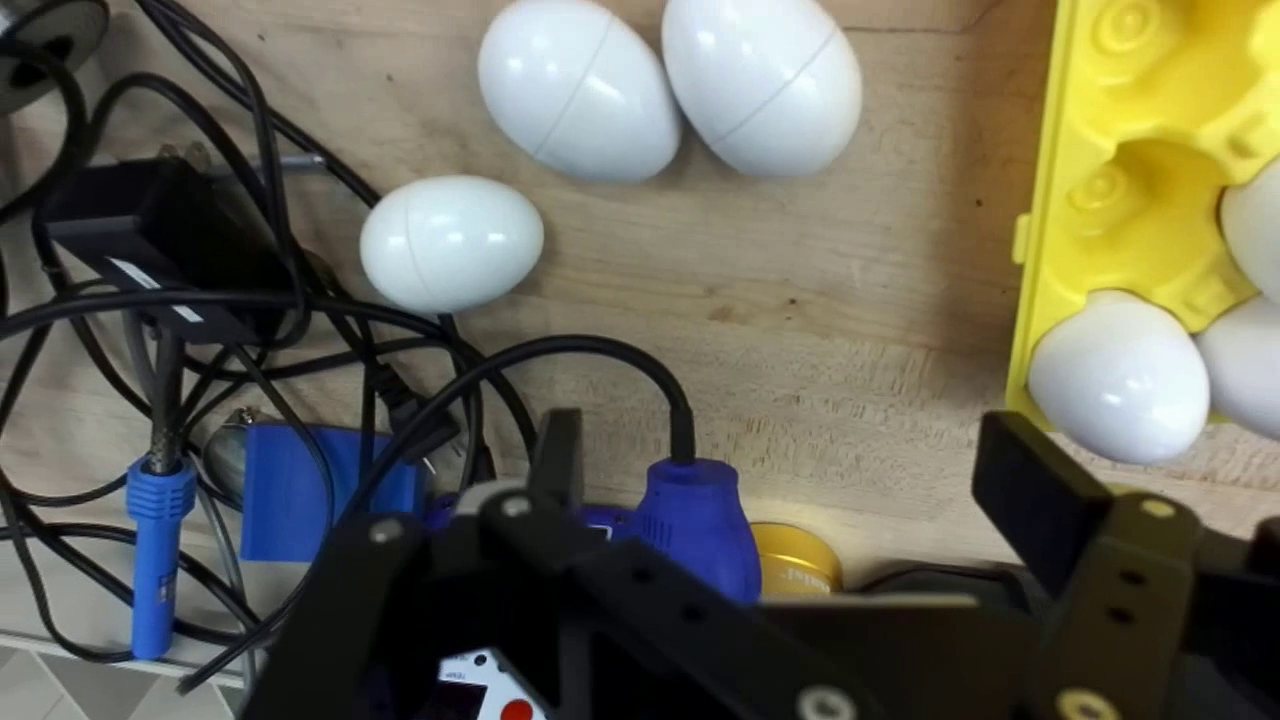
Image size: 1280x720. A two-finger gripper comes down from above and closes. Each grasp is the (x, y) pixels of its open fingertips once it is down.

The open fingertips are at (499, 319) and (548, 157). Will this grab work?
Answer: No

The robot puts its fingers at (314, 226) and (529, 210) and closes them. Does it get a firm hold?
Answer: No

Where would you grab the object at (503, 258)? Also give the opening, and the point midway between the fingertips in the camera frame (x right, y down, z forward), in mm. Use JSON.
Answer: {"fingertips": [[366, 194], [558, 267]], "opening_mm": 70, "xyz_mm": [-63, -46, 255]}

